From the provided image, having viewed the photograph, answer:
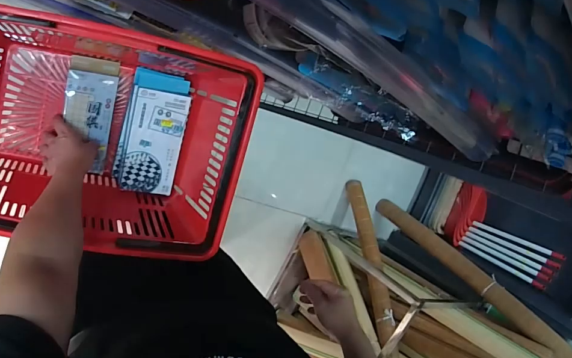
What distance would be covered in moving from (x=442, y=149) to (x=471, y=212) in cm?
141.0

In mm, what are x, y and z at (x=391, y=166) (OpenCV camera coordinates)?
(617, -60, 2097)

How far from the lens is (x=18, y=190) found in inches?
19.37

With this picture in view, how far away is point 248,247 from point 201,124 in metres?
0.969

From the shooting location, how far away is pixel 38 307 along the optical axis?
9.90 inches

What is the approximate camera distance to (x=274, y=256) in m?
1.633

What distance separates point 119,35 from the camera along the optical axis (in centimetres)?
43.6

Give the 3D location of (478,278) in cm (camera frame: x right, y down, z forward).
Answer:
(81.2, 41.2, 133.6)

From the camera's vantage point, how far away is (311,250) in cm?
153.6

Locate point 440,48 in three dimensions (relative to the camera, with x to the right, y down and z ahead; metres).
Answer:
(0.146, -0.110, 0.299)

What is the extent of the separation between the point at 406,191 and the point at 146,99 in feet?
5.448

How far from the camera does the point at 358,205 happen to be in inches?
63.17

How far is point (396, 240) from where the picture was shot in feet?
6.149

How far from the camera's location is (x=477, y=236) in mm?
1749

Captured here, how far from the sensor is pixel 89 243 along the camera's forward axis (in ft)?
1.609
